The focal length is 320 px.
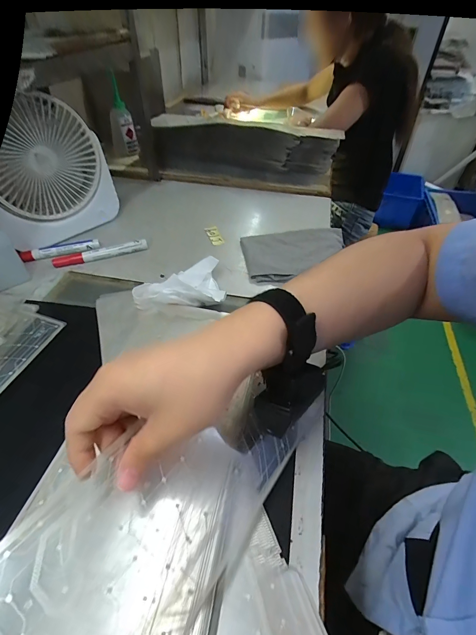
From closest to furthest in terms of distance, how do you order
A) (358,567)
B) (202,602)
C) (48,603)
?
(48,603), (202,602), (358,567)

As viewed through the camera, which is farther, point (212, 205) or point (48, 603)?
point (212, 205)

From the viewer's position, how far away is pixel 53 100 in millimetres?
434

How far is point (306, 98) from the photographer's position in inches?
46.53

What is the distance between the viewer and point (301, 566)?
229 millimetres

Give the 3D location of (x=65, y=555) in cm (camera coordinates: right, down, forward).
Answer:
(-10.0, 13.8, 18.4)

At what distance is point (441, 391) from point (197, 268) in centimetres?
69.2

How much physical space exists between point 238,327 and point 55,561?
172mm

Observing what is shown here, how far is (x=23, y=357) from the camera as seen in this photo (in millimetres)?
343

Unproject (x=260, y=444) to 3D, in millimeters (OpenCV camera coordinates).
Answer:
(19, 109, 272)

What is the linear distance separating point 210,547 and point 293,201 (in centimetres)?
63.4

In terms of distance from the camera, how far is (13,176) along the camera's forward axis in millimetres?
454

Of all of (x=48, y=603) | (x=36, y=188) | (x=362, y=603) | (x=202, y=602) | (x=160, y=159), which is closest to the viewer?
(x=48, y=603)

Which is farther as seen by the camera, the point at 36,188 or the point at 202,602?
the point at 36,188

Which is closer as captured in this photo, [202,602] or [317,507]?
[202,602]

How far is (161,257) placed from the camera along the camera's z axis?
50.9 cm

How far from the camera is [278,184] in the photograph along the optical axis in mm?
732

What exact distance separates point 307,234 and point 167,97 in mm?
1192

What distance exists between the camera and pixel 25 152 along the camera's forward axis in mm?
442

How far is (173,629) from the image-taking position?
185mm

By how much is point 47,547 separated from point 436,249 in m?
0.37

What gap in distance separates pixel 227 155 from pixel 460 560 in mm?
756

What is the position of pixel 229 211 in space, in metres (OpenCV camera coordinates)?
(-0.017, -0.211, 0.628)
